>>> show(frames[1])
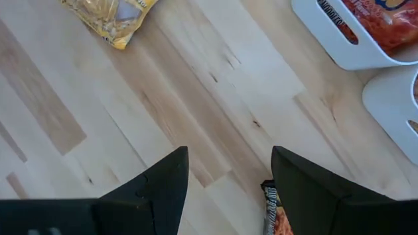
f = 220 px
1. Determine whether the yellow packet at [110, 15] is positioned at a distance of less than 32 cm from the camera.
yes
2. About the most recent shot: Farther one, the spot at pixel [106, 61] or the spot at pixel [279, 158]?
spot at pixel [106, 61]
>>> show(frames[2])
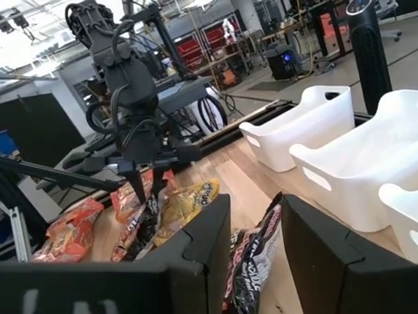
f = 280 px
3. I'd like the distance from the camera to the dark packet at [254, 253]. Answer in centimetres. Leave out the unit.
28.2
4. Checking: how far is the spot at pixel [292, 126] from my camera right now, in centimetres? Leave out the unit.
48.1
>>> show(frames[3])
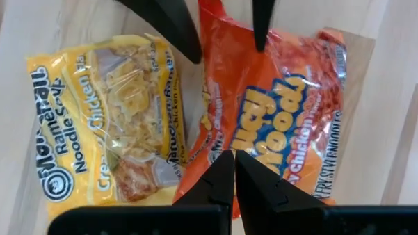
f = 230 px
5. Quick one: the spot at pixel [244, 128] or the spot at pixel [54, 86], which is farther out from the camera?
spot at pixel [54, 86]
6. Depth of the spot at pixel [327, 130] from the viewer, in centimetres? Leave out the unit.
14.6
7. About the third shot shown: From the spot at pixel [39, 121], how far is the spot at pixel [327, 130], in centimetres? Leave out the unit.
19.8
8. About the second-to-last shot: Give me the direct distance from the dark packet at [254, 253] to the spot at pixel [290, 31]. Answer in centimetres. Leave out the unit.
514.1
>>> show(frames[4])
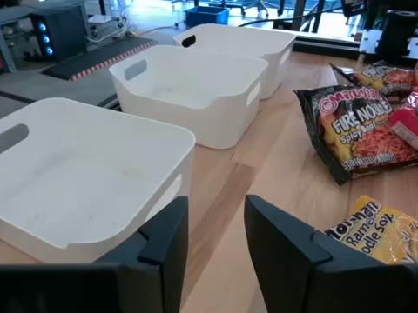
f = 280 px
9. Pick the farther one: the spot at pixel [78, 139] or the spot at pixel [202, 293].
spot at pixel [78, 139]
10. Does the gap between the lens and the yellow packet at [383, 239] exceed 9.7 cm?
yes
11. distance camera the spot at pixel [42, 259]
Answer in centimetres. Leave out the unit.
23.0
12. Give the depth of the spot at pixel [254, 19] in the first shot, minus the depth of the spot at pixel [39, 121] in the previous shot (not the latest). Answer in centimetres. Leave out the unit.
10.4
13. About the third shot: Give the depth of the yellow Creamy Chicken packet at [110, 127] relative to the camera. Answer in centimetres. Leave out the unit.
15.4
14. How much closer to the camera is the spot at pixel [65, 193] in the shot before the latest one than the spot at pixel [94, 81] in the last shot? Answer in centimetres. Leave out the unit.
251.3
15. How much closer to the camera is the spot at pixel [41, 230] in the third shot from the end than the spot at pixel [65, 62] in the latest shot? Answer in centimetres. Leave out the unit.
221.1
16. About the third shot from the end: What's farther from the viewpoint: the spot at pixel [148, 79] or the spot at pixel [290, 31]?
spot at pixel [290, 31]
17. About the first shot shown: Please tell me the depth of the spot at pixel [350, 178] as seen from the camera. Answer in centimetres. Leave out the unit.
25.8
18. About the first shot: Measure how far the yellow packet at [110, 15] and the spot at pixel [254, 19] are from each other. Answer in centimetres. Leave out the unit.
17.2
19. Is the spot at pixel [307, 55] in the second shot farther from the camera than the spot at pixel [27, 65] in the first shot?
yes
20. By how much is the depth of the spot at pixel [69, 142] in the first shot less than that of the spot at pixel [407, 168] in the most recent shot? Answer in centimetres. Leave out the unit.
5.9
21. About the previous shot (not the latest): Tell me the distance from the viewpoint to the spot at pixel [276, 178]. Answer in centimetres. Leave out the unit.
7.4
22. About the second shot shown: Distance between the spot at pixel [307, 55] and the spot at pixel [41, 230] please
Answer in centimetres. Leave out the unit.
499.5
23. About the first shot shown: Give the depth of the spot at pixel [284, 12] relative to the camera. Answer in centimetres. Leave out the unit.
25.9
